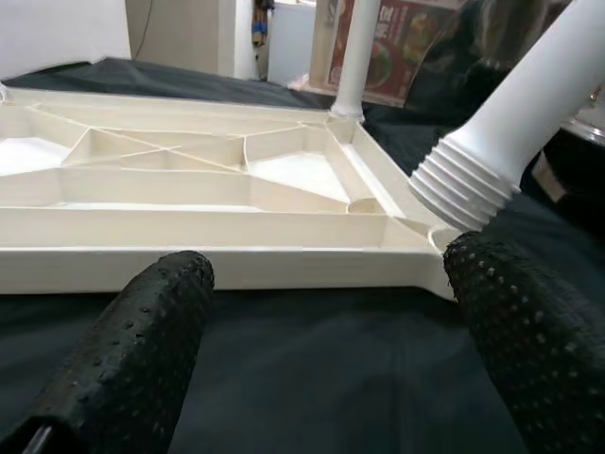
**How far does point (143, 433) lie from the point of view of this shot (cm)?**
Depth: 6.2 centimeters.

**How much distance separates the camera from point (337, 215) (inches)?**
Estimated at 9.8 inches.

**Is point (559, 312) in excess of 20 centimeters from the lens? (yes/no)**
no

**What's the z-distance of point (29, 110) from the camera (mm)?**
Approximately 373 millimeters.

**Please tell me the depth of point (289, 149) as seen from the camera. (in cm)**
43.2 centimeters.

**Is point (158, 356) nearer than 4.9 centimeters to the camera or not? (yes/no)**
no

